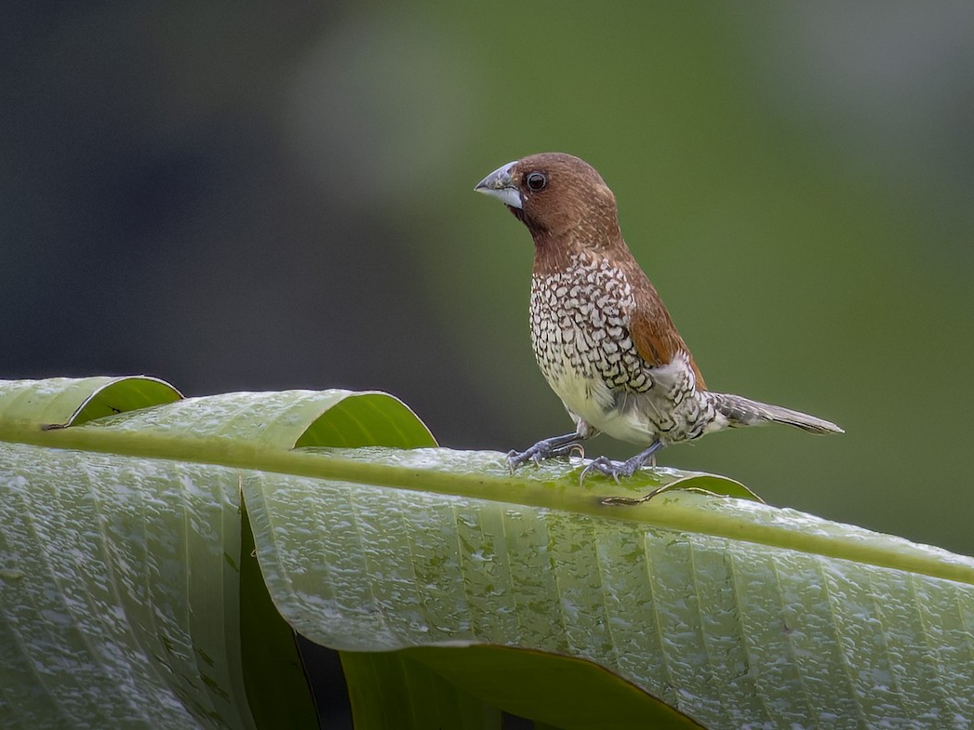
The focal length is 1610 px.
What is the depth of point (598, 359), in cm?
39.3
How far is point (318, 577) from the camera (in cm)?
29.7
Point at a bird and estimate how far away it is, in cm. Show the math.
Location: (607, 326)
Opposite edges: (514, 162), (674, 440)
Span in pixels = sqrt((674 - 514)^2 + (440 - 162)^2) = 321 px
Real span ≈ 7.9 cm
Depth = focal length * real span / span in pixels = 1610 * 7.9 / 321 = 39.6 cm
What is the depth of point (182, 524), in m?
0.309
